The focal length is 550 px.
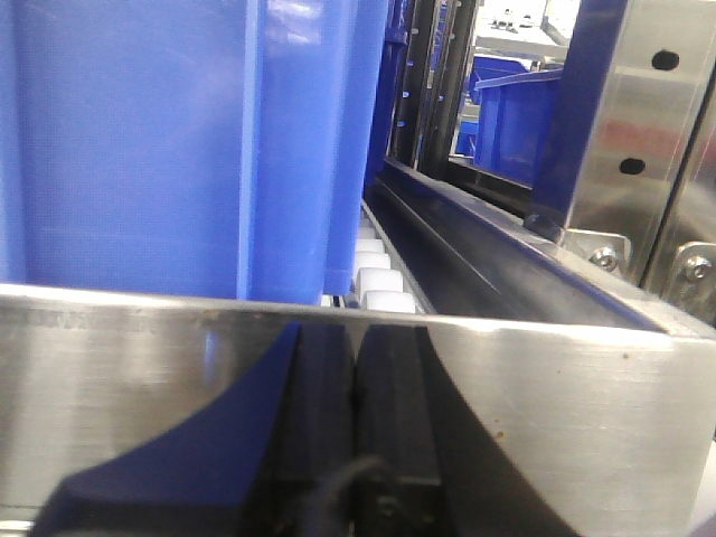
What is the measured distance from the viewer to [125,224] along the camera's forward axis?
18.4 centimetres

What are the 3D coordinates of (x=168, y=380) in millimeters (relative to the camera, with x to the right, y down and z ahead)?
(-48, 37, 152)

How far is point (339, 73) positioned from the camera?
0.538 feet

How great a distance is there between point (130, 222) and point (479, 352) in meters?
0.120

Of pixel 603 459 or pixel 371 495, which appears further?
pixel 603 459

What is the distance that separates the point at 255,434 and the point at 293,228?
0.116m

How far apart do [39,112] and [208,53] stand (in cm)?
5.4

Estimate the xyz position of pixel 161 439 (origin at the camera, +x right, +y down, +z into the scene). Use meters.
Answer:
(-0.023, 0.025, 0.070)

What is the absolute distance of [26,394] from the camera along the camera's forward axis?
0.523 ft

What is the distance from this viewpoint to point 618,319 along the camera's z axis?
20.8cm

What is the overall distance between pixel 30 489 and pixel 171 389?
0.060 m

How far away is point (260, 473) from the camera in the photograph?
0.061m

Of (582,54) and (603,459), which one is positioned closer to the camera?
(603,459)

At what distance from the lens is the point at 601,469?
177mm

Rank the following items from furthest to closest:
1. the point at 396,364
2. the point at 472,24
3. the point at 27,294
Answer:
the point at 472,24 → the point at 27,294 → the point at 396,364

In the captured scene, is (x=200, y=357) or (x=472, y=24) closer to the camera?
(x=200, y=357)

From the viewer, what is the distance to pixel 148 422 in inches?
6.01

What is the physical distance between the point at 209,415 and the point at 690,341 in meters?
0.156

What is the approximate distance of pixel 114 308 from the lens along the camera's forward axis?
0.148 m

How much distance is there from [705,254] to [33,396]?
315 mm

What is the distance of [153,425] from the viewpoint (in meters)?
0.153

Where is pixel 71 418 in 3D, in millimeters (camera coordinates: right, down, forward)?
(-80, 51, 163)

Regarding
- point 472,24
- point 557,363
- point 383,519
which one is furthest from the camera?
point 472,24
